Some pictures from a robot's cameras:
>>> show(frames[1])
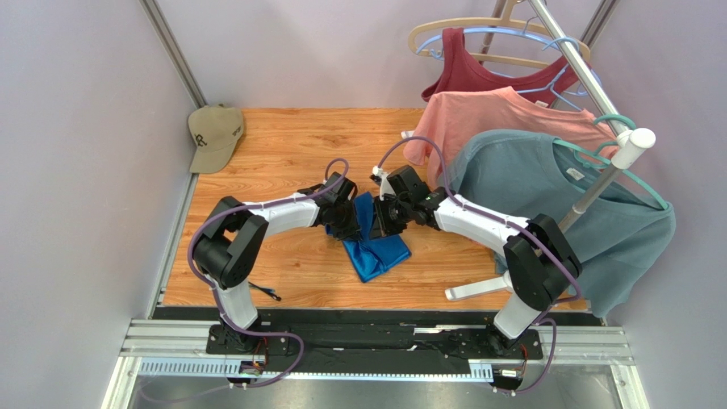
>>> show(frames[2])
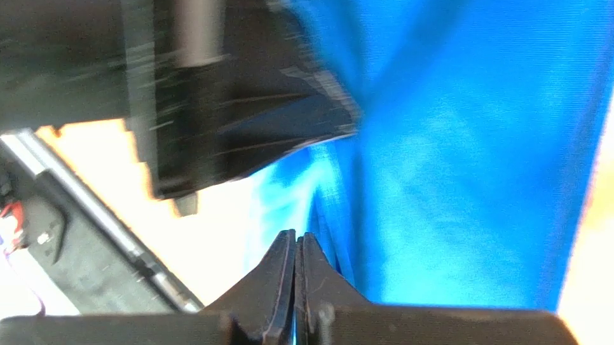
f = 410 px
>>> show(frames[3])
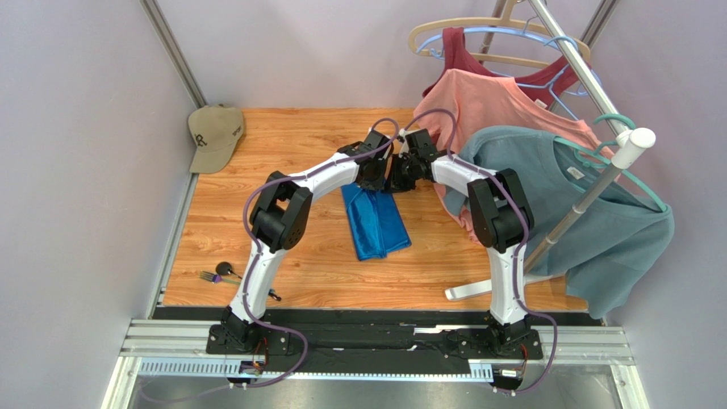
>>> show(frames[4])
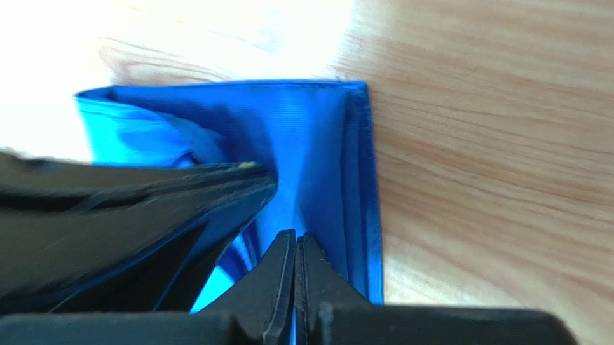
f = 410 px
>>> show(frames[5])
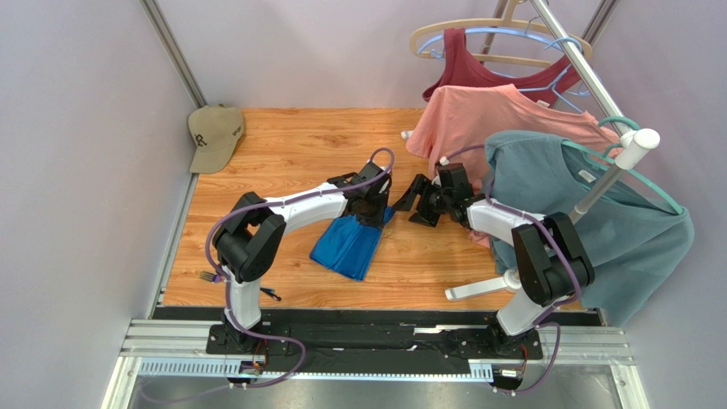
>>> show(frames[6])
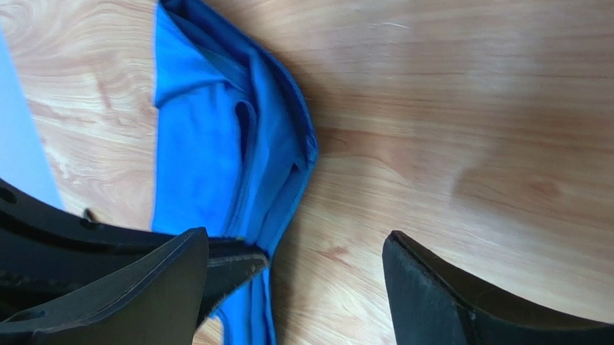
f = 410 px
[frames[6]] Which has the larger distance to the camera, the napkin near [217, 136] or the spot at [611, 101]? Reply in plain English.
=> When the napkin near [217, 136] and the spot at [611, 101] are compared by camera distance, the farther is the napkin near [217, 136].
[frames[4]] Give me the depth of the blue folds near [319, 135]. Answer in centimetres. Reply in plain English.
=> From the lens, the blue folds near [319, 135] are about 14 cm away.
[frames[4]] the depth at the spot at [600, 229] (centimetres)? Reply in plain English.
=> From the lens, the spot at [600, 229] is about 11 cm away.
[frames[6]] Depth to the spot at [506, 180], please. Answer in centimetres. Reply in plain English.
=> The distance between the lens and the spot at [506, 180] is 14 cm.
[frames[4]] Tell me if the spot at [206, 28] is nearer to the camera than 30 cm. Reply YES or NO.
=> YES
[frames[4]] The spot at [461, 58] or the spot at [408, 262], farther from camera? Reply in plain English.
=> Of the spot at [461, 58] and the spot at [408, 262], the one farther from the camera is the spot at [408, 262].
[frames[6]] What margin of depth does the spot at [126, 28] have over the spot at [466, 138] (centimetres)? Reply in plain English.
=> Relative to the camera, the spot at [126, 28] is deeper than the spot at [466, 138] by 15 cm.
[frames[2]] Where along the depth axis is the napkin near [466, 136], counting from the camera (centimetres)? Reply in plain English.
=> The picture puts the napkin near [466, 136] at a depth of 18 cm.
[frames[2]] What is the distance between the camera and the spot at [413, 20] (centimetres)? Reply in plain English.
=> The estimated depth of the spot at [413, 20] from the camera is 18 cm.
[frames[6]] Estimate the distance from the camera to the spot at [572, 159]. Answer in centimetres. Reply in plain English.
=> The spot at [572, 159] has a depth from the camera of 13 cm.
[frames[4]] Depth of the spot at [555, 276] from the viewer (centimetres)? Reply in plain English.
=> As far as I can tell, the spot at [555, 276] is 12 cm from the camera.
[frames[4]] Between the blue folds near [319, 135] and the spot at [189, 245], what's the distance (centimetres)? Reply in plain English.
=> The distance from the blue folds near [319, 135] to the spot at [189, 245] is 6 cm.
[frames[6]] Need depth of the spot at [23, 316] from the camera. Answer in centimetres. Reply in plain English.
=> The camera sees the spot at [23, 316] at a depth of 7 cm.
